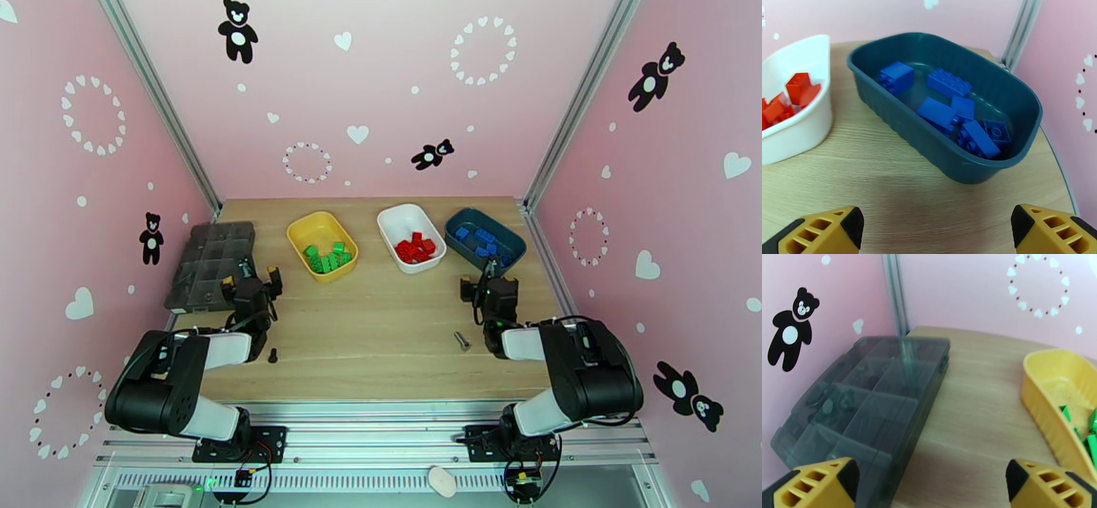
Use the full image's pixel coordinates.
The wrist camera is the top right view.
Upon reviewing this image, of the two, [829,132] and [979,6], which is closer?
[829,132]

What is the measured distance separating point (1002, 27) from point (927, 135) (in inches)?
16.31

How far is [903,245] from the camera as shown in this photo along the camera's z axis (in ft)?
0.43

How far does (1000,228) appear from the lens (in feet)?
0.50

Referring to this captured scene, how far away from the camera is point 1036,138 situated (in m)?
0.24

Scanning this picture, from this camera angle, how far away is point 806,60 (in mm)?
255

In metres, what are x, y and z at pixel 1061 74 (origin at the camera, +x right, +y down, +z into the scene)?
(0.270, -0.123, 0.283)

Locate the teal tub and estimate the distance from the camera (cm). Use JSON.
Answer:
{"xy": [929, 137], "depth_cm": 14.4}

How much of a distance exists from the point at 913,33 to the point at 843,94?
0.505 ft

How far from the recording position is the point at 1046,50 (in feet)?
1.03

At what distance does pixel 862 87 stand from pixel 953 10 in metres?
0.31

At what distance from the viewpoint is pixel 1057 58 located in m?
0.28

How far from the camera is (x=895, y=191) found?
0.16m

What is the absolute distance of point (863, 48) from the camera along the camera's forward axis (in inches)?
8.24

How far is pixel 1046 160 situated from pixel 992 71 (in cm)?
15.5

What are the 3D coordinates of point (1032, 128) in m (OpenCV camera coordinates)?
(0.102, -0.004, 0.163)

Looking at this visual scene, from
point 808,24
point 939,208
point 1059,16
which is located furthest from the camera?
point 808,24

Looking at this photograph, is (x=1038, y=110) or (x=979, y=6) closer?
(x=1038, y=110)
